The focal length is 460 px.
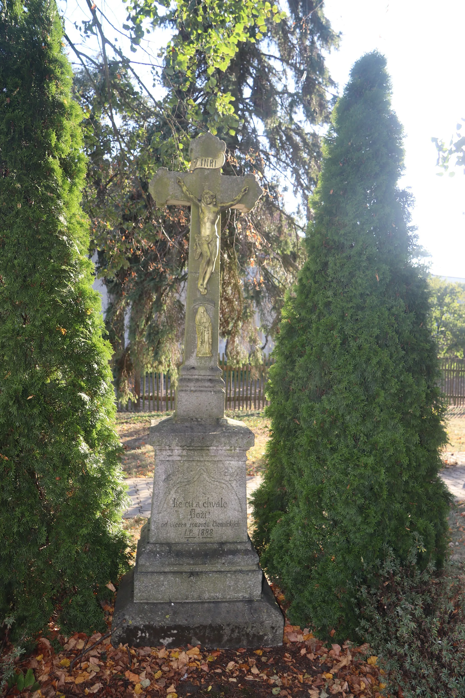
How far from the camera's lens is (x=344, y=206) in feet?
11.3

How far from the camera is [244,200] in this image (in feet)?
12.4

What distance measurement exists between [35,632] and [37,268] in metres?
2.42

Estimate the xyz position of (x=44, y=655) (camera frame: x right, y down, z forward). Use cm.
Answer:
(-122, 199, 299)

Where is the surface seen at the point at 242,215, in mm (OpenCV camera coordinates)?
(177, -2383, 8250)

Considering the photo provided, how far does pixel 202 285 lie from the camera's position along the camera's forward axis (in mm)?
3656

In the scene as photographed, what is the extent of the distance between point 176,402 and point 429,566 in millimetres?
2100

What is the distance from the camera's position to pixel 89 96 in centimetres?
781

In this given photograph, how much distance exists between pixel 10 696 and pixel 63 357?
1978 mm

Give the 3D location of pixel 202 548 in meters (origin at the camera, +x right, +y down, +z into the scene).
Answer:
(-0.22, 1.47, 3.39)

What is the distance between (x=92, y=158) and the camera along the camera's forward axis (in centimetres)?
598

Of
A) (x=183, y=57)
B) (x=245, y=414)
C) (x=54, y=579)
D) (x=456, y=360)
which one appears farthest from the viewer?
(x=456, y=360)

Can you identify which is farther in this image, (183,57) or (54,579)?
(183,57)

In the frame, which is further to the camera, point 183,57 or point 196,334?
point 183,57

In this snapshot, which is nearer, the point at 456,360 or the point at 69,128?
the point at 69,128

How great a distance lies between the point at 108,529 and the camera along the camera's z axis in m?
3.40

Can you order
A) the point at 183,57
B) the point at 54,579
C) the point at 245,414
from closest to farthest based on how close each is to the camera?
the point at 54,579
the point at 183,57
the point at 245,414

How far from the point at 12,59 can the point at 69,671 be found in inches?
160

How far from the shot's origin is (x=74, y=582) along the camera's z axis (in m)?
3.16

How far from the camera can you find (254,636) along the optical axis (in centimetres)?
321

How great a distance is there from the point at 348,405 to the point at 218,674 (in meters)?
1.92

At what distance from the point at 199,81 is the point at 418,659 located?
1027 cm

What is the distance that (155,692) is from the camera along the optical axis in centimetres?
271
